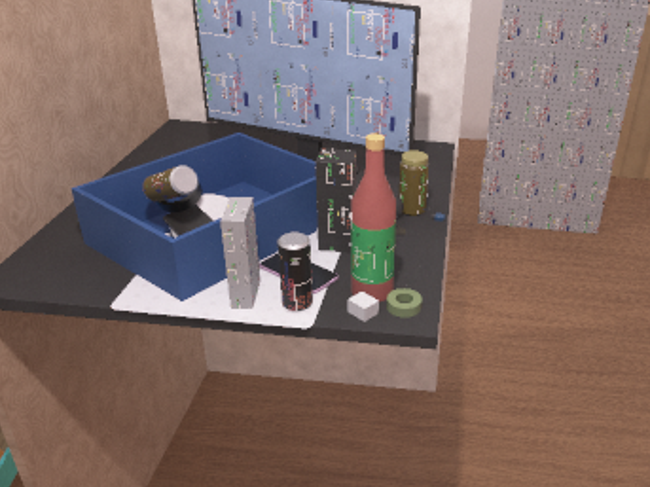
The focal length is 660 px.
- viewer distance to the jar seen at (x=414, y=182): 142 cm
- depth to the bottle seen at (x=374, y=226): 111 cm
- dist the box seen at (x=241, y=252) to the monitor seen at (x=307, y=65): 58 cm
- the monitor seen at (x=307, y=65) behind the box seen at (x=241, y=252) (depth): 39 cm
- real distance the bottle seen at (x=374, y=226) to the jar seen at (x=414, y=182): 35 cm
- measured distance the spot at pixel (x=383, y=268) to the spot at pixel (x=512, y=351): 152 cm
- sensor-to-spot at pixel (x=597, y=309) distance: 271 cm
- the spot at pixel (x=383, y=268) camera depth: 116 cm
